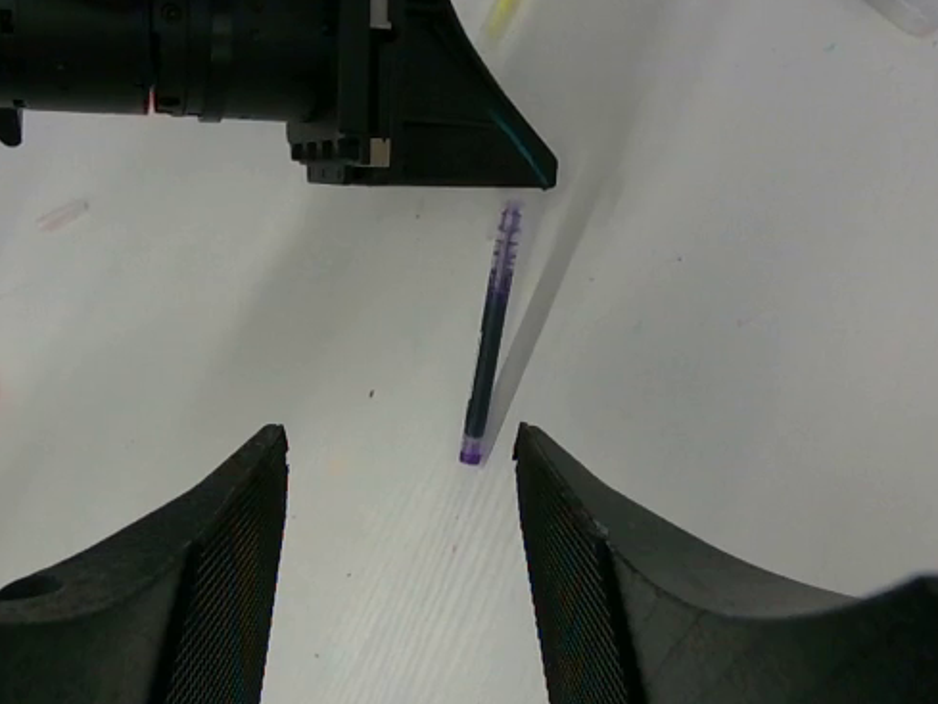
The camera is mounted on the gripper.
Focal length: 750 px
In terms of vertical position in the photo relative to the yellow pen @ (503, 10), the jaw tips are further down.
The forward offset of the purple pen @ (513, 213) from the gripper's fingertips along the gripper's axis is 19.6 centimetres.
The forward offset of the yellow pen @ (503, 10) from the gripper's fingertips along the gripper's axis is 30.3 centimetres.
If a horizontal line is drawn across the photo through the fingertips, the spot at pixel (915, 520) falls below it.
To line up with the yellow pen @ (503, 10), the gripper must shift right.
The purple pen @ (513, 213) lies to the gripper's right.
